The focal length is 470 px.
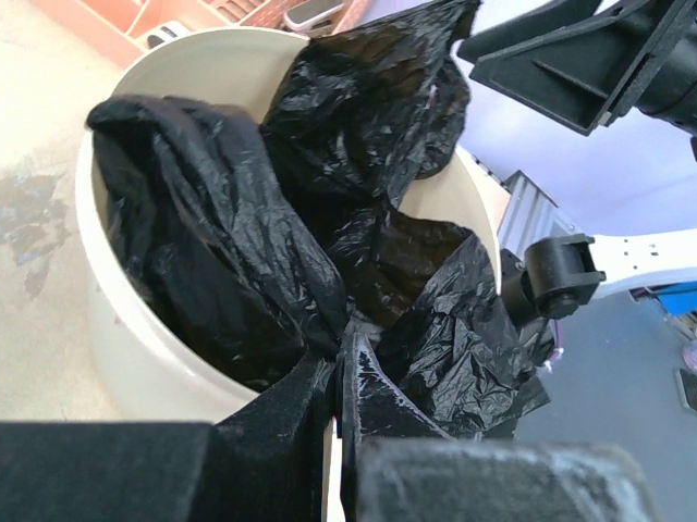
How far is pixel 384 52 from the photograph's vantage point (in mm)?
267

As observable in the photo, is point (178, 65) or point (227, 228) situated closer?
point (227, 228)

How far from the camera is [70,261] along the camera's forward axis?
1.340ft

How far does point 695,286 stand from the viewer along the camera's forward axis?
2.603 feet

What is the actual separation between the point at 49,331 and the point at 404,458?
423 millimetres

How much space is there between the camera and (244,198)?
0.187 metres

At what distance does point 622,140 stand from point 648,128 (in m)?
0.038

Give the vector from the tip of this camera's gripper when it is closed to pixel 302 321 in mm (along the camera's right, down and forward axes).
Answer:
(-17, -3, 33)

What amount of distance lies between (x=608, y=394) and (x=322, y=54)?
646 millimetres

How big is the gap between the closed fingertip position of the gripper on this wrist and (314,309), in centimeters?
3.8

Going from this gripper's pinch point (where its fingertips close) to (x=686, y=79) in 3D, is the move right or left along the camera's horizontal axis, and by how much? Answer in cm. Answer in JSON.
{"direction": "right", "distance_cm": 20.8}

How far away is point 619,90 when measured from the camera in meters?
0.265

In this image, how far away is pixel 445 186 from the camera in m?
0.330

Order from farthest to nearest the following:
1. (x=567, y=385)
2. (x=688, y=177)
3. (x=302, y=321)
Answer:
(x=688, y=177)
(x=567, y=385)
(x=302, y=321)

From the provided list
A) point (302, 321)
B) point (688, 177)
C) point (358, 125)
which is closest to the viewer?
point (302, 321)

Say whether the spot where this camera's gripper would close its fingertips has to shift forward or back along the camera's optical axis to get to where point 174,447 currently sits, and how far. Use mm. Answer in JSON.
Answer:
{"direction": "back", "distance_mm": 111}

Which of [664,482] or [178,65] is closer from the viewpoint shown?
[178,65]

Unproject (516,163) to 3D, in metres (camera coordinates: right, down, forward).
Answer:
(0.296, -0.171, 0.808)

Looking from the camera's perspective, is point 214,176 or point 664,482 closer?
point 214,176

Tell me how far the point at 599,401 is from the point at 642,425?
3.67 inches

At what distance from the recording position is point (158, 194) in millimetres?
198

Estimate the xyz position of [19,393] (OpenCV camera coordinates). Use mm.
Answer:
(-242, 97, 351)

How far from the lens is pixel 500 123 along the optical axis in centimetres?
77.2

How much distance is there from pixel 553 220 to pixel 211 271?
2.455ft

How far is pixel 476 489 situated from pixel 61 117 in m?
0.540

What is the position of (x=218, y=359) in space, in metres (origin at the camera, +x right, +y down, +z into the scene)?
(-0.056, 0.042, 0.204)

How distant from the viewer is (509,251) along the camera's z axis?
0.694 m
